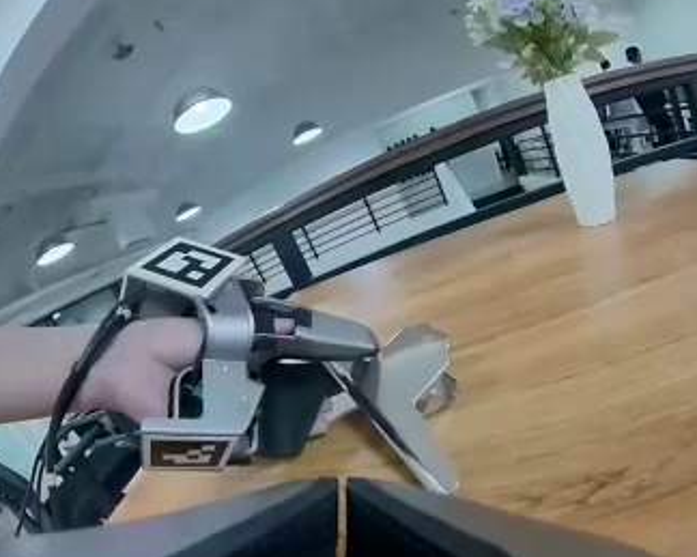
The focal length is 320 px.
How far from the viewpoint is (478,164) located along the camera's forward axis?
18.519 ft

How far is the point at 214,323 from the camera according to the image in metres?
0.184

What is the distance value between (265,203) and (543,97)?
5381mm

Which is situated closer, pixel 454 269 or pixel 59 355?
pixel 59 355

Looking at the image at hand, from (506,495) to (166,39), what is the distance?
3843 mm

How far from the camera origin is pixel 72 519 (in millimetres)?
785

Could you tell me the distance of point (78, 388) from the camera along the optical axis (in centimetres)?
16.2

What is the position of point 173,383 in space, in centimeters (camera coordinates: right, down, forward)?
(-10.4, 6.1, 17.1)

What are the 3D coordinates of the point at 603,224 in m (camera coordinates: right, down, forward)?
(0.367, -0.086, 0.404)

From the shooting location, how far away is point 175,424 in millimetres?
143

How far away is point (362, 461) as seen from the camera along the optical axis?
0.204 m

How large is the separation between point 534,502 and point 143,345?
24.0 cm

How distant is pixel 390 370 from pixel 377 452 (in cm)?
5.9

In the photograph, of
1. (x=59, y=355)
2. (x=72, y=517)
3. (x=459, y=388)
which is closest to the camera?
(x=59, y=355)

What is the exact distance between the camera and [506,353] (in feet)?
0.823

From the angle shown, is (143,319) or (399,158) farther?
(399,158)

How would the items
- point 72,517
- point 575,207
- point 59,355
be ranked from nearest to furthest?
point 59,355, point 575,207, point 72,517

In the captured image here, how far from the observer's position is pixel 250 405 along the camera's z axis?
0.566ft

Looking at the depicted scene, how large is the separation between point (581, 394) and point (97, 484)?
1.516 meters

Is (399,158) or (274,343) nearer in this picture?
(274,343)

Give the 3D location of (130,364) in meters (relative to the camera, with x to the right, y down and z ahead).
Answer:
(-0.134, 0.050, 0.172)

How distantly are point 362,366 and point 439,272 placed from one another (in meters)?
0.310

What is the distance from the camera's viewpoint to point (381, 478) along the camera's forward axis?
0.600ft
